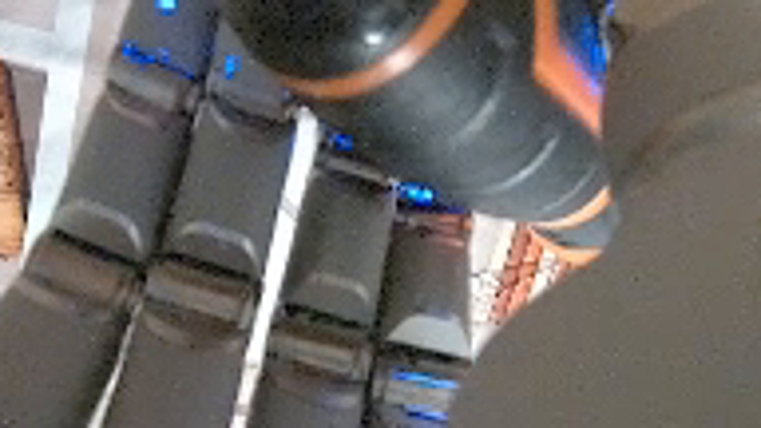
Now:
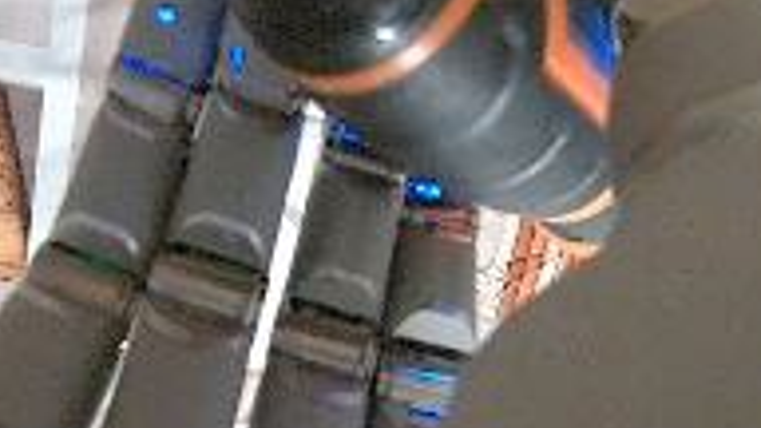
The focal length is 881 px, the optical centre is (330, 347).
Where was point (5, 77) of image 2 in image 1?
[12, 58]
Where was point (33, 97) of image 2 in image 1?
[37, 79]
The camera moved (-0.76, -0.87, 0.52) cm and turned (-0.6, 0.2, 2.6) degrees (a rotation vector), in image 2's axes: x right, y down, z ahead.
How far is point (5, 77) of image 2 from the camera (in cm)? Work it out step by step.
In image 1: (12, 58)
Lens distortion: small, but non-square pixels can throw off triangulation
Estimated depth ≈ 49.1 cm
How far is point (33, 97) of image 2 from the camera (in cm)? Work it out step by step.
In image 1: (37, 79)
Lens distortion: small, but non-square pixels can throw off triangulation
Estimated depth ≈ 50.0 cm
